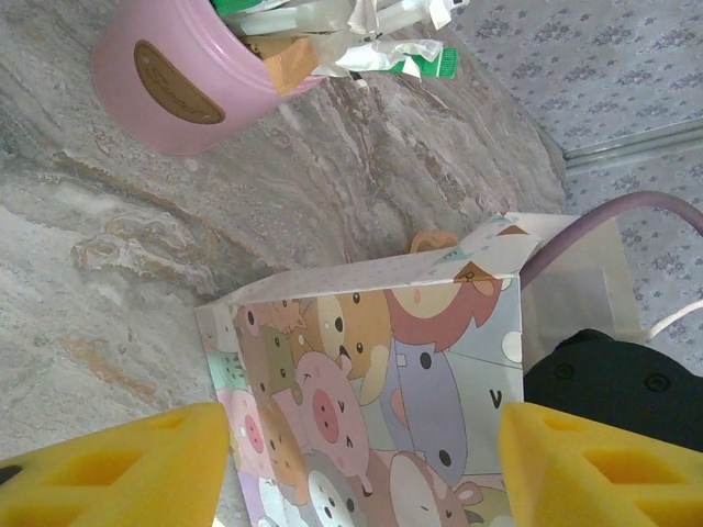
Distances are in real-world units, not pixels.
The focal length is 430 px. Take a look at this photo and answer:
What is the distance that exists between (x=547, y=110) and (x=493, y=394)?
0.838 m

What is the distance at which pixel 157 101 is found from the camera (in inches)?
10.16

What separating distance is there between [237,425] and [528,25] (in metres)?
0.659

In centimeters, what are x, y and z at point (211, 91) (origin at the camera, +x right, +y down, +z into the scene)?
(-8.0, -9.5, 23.6)

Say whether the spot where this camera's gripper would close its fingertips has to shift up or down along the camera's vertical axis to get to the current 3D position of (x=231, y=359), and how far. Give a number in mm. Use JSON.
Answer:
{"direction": "down", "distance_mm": 29}

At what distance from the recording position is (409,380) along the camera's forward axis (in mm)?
141

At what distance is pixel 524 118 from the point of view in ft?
2.544

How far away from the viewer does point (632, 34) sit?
62.1 cm

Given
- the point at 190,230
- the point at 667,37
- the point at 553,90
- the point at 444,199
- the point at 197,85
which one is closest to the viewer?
the point at 197,85

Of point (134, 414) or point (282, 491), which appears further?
point (134, 414)

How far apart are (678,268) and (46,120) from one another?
3.073 ft

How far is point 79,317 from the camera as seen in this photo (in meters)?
0.279

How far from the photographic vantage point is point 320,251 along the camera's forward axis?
424mm

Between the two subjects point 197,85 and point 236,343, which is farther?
point 236,343

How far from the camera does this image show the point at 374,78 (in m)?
0.499

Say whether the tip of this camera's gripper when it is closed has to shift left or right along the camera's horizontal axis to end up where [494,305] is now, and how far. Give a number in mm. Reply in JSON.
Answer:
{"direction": "right", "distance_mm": 34}

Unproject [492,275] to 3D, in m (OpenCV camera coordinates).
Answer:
(0.035, 0.003, 0.110)

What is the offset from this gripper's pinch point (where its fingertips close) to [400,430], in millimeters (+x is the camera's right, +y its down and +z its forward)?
(14, 24, 59)

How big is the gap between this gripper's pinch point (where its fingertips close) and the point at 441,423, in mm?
51

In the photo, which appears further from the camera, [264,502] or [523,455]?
[264,502]

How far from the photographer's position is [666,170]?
2.721ft

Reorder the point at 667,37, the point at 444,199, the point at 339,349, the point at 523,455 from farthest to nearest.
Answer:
the point at 667,37 > the point at 444,199 > the point at 339,349 > the point at 523,455

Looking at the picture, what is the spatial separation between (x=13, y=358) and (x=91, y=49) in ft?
0.688

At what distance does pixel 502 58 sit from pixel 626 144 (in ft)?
1.199

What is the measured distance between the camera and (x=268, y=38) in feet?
0.637

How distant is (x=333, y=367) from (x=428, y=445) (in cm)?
5.2

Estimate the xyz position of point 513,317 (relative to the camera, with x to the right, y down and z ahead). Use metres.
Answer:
(0.039, 0.013, 0.106)
